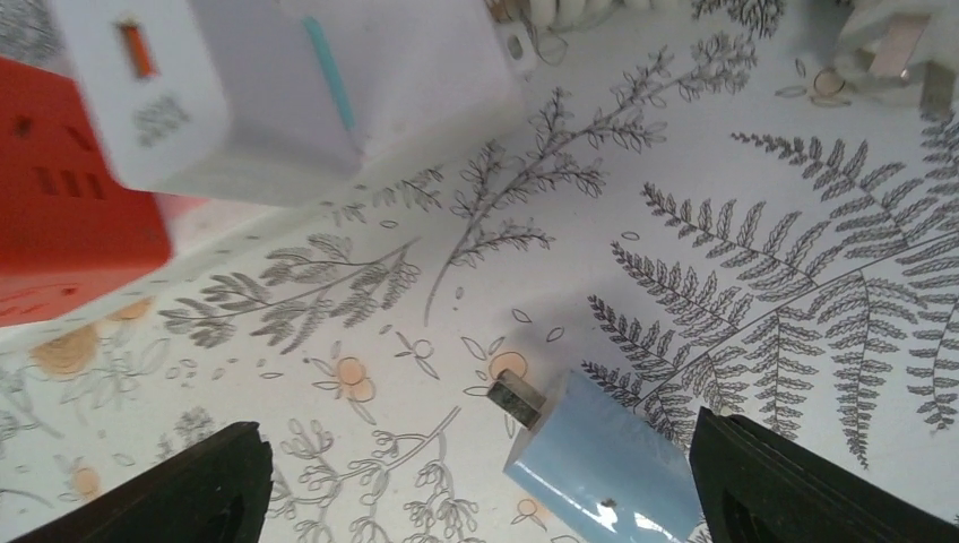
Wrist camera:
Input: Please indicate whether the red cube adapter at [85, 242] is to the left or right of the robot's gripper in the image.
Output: Left
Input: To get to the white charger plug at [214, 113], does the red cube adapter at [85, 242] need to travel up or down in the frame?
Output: Up
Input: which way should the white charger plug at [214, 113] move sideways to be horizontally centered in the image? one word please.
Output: Right
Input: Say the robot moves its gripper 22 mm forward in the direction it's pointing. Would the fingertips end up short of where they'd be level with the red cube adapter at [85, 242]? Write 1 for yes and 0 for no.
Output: 1
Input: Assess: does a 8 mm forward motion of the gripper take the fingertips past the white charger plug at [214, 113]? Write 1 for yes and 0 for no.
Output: 0
